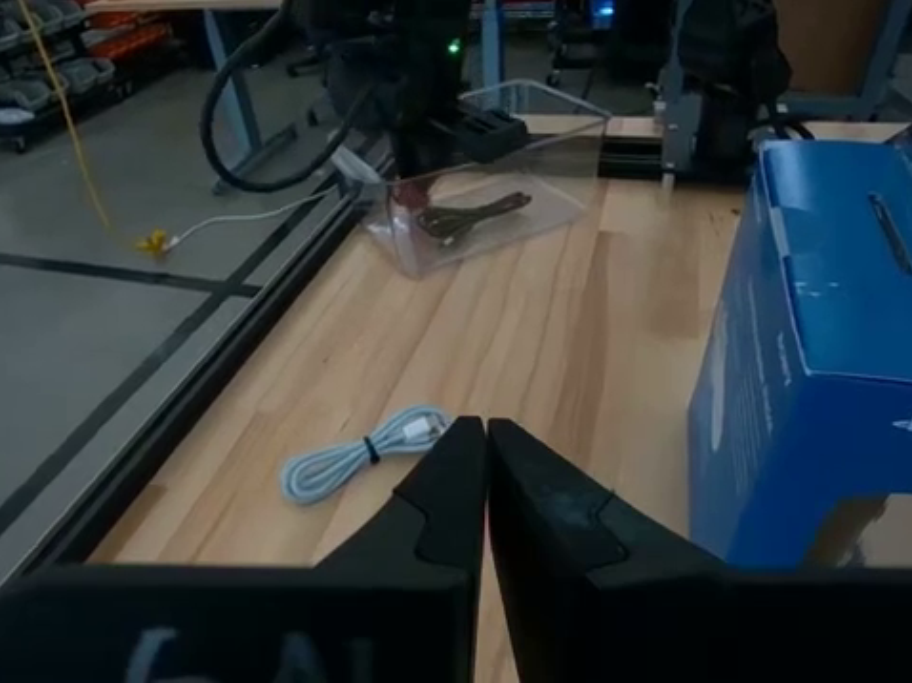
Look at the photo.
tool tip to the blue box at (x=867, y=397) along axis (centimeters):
7
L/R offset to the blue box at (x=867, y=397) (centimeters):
right by 11
